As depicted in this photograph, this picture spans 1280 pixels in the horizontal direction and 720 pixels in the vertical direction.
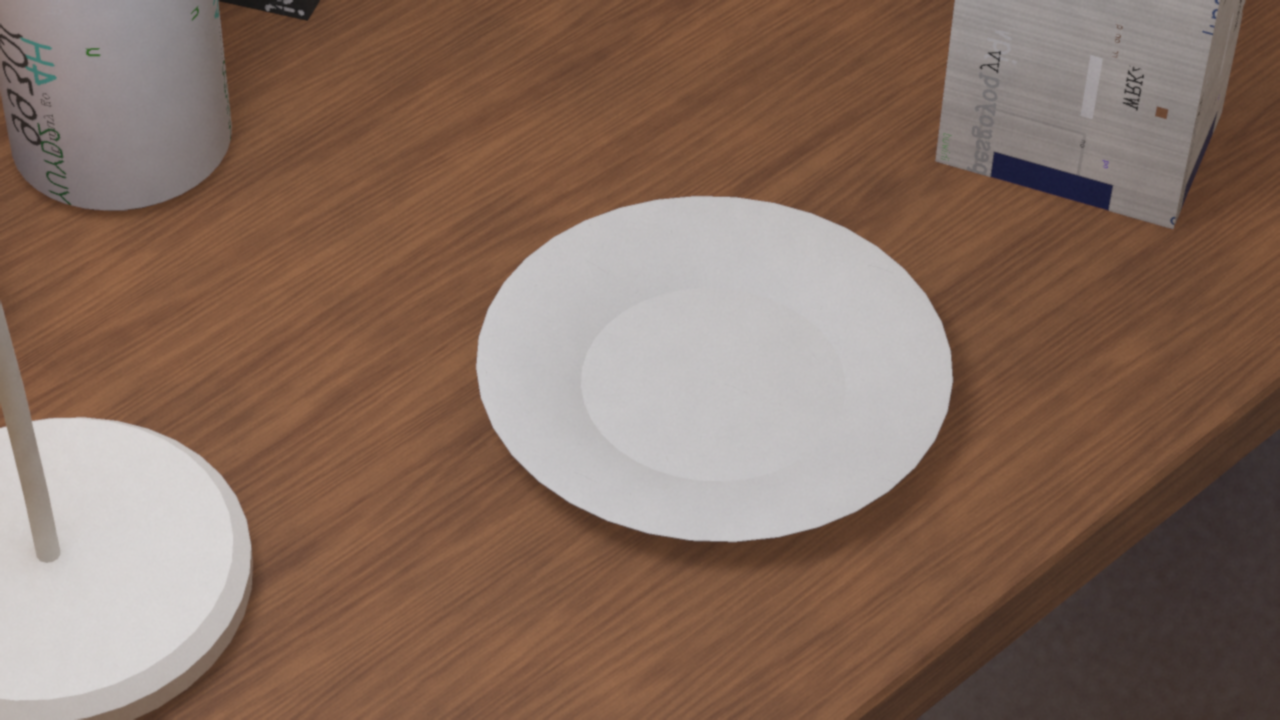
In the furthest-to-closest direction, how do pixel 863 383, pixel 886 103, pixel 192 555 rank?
pixel 886 103 → pixel 863 383 → pixel 192 555

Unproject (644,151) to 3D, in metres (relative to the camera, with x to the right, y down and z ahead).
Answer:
(0.002, -0.074, 1.063)

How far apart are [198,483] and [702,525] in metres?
0.157

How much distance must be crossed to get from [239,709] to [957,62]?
1.103 feet

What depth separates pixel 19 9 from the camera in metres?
0.971

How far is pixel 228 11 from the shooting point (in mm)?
1112

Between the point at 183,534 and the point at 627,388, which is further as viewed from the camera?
the point at 627,388

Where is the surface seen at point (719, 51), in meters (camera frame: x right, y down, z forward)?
(0.029, -0.114, 1.101)

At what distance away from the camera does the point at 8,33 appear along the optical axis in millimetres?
984

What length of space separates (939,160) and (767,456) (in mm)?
158

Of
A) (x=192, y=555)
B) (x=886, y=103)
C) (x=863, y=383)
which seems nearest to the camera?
(x=192, y=555)

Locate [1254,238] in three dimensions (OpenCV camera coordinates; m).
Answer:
(0.213, -0.042, 1.037)

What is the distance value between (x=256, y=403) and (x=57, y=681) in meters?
0.137

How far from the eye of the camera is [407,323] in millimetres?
1002

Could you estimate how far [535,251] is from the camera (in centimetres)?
100.6

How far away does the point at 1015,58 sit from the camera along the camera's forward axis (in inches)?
39.93

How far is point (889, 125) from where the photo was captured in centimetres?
107.5

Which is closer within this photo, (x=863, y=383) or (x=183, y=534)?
(x=183, y=534)

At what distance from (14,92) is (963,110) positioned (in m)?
0.325

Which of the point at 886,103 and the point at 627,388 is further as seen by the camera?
the point at 886,103

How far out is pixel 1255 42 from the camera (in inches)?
43.70

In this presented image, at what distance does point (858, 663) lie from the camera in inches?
35.67

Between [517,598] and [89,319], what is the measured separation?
18.8cm
